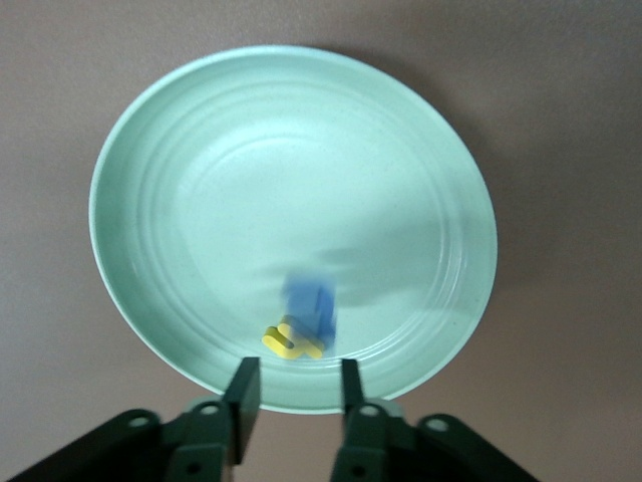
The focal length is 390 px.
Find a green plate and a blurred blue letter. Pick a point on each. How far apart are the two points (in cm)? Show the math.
Green plate: at (201, 201), depth ≈ 20.4 cm
Blurred blue letter: at (312, 304), depth ≈ 22.3 cm
Offset in the image plane ≈ 8.1 cm
Depth offset = 22.3 − 20.4 = 1.9 cm
Distance = √(offset in the image plane² + depth offset²) = √(8.1² + 1.9²) = 8.3 cm
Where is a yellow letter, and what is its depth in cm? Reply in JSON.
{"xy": [291, 342], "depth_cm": 23.3}
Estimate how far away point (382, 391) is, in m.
0.224
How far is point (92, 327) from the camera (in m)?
0.260
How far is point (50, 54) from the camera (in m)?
0.184
